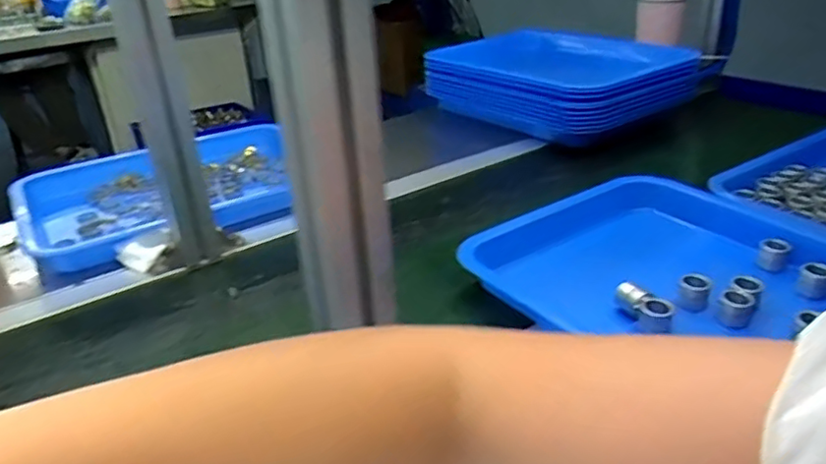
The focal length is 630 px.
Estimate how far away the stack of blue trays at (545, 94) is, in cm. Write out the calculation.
Edges: (424, 66), (693, 96)
True size ≈ 47.8 cm
Size in pixels = √((693 - 424)² + (96 - 66)²) = 271 px
Distance = focal length · true size / size in pixels = 630 · 47.8 / 271 = 111.1 cm
